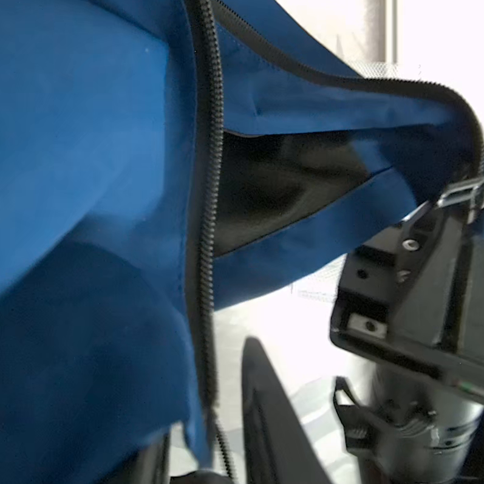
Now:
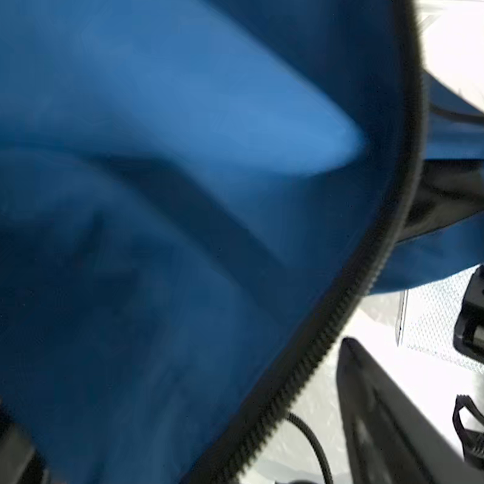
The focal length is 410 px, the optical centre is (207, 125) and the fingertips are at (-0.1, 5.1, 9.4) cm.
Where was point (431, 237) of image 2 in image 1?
[301, 226]
